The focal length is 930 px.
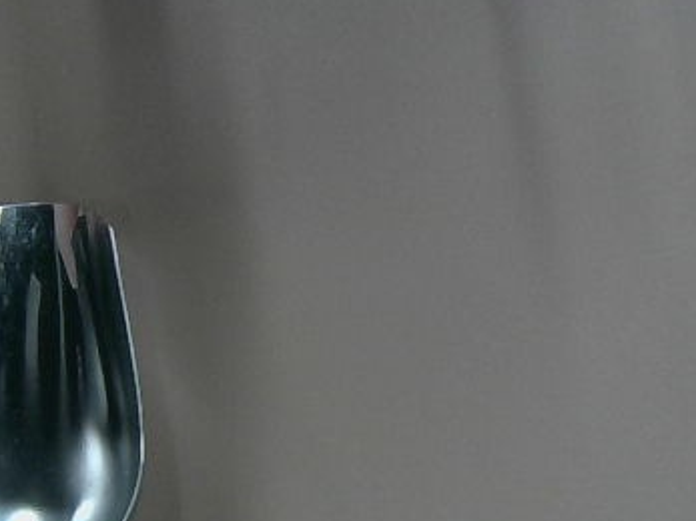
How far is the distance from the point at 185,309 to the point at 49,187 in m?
0.072

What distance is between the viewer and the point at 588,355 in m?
0.361

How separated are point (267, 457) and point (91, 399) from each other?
70 mm

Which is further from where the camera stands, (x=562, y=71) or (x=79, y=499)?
(x=562, y=71)

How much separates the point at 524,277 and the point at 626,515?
103 mm

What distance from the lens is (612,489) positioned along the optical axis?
0.356 metres

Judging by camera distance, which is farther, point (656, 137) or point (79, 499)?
point (656, 137)

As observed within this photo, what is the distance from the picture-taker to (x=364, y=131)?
0.373 meters

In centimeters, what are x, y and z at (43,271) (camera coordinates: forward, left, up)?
(35.6, 11.3, -0.5)

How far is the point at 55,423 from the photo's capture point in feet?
1.127

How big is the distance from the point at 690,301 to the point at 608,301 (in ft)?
0.108

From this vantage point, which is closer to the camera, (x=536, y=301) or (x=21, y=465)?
(x=21, y=465)

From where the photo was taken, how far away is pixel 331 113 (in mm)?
375

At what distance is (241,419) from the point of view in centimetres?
36.6

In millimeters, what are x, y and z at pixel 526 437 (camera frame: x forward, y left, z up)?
(360, -71, -70)

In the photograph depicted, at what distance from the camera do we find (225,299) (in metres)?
0.370

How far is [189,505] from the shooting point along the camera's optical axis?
36.4 centimetres

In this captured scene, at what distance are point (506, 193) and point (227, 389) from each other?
13.5 cm

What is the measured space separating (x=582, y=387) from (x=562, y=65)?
129 mm

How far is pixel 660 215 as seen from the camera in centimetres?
36.5

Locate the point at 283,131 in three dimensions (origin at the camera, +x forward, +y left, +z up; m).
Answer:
(0.375, 0.025, 0.051)
